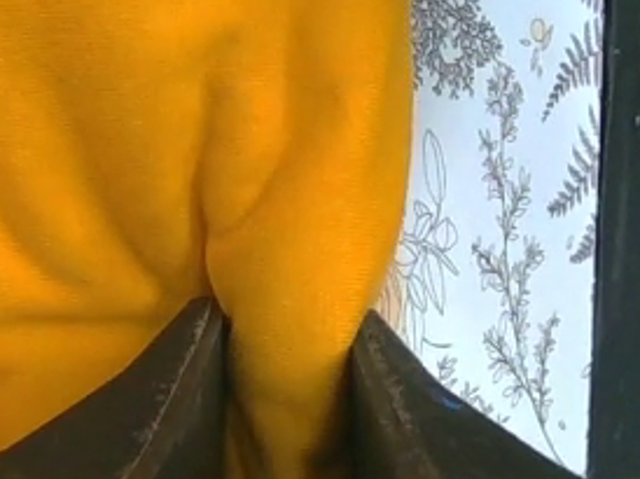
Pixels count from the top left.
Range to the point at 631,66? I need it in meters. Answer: 0.328 meters.
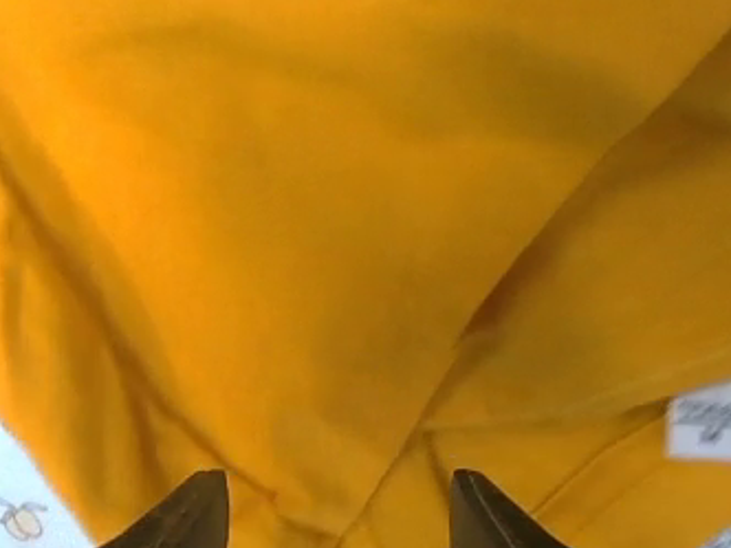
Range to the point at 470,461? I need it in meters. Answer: 0.173 meters.
